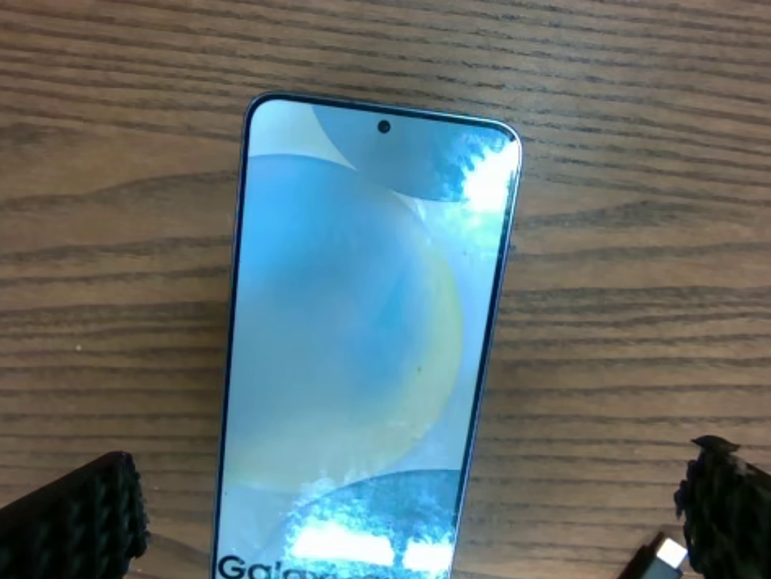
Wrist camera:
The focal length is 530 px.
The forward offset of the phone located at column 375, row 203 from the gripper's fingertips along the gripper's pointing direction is 0.07 meters.
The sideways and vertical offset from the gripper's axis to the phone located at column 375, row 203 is 0.01 meters to the left and 0.03 meters up.
